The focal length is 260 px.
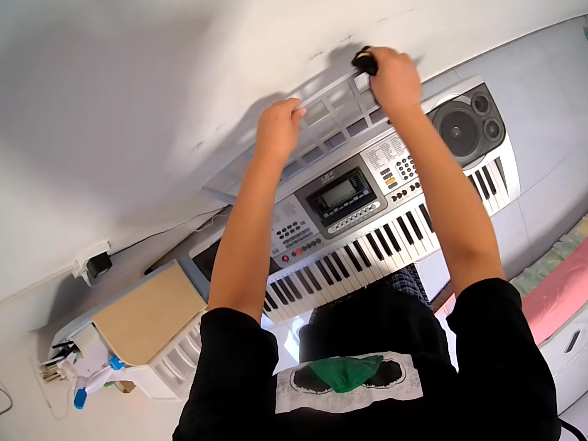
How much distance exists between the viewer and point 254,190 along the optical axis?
34.2 centimetres

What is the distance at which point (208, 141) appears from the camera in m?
0.443

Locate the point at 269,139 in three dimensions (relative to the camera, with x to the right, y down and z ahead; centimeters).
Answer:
(-3.5, -11.6, 34.9)

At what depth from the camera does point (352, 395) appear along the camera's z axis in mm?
218

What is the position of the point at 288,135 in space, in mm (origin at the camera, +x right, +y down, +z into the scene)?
(-9, -125, 359)

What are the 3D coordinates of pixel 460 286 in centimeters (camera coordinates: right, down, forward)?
(19.9, 8.0, 25.1)

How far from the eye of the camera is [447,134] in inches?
19.99

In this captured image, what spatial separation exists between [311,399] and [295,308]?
22.21 inches

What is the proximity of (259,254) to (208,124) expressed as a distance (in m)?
0.231

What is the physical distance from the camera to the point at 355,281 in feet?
2.280

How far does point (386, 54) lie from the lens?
289 millimetres

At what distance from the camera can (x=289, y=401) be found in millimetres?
219

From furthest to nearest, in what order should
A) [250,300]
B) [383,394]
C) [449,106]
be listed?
[449,106], [250,300], [383,394]

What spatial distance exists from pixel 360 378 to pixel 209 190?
420mm

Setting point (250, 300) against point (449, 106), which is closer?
point (250, 300)

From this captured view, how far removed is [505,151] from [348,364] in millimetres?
630

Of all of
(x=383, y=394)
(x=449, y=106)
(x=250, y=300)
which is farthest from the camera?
(x=449, y=106)

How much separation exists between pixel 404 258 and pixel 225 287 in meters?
0.518

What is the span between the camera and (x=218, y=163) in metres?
0.547

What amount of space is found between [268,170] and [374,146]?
30.1 cm

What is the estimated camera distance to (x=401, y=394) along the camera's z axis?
0.192 meters

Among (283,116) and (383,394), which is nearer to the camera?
(383,394)
